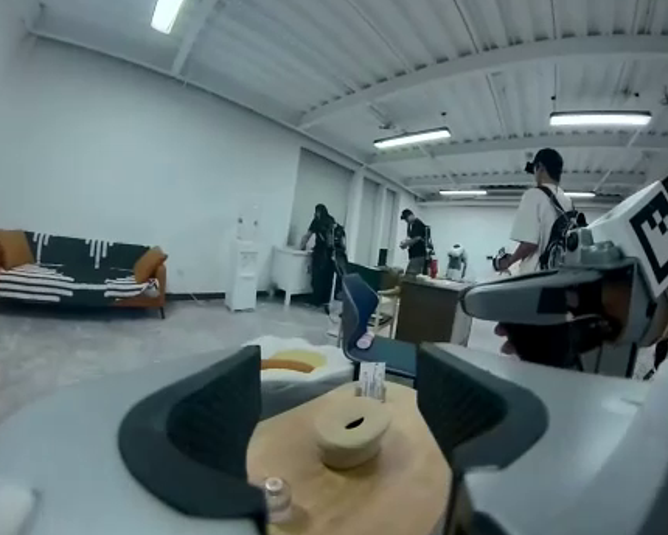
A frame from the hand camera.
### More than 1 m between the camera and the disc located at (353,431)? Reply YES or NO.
NO

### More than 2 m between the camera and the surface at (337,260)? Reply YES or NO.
YES

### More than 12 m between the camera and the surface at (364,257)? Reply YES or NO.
NO

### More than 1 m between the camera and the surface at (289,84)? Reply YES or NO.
YES

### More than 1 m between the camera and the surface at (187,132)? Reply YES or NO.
YES

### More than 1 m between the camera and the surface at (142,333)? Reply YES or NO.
YES

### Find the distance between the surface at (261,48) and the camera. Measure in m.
1.78 m

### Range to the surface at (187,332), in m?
1.99 m

